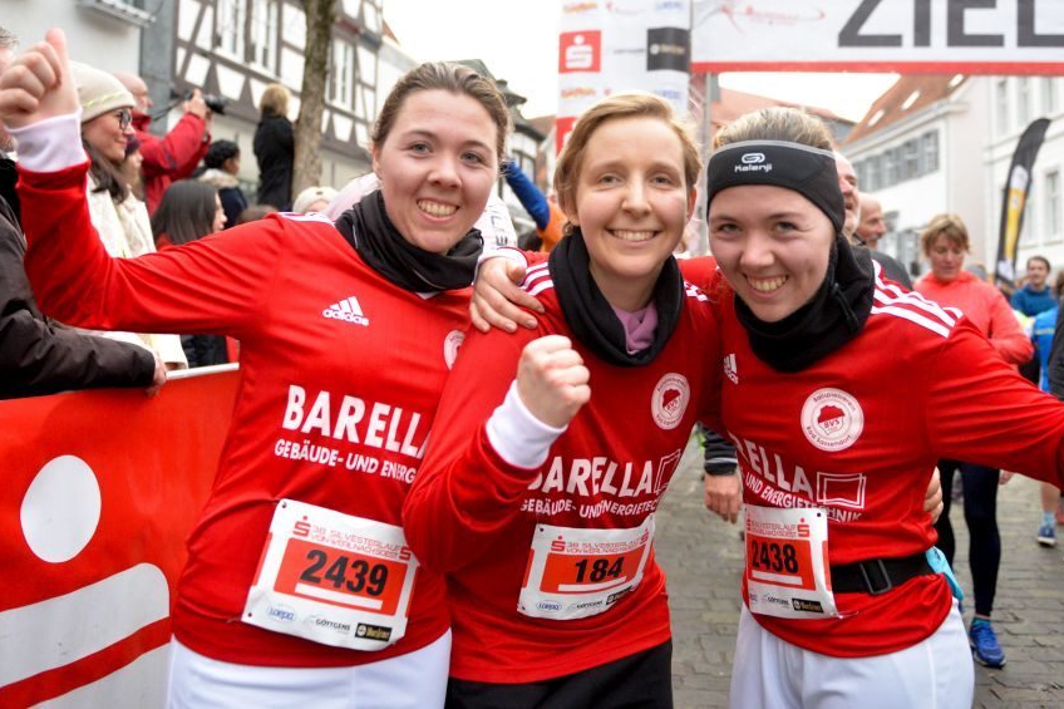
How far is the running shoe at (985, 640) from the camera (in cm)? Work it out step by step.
Edge pixels: (975, 617), (994, 669)
Real span across the view ≈ 26.4 cm
Span in pixels = √((994 - 975)² + (669 - 617)²) = 55 px
Focal length ≈ 970 px
Distance from the camera = focal length × real span / span in pixels = 970 × 26.4 / 55 = 465.6 cm
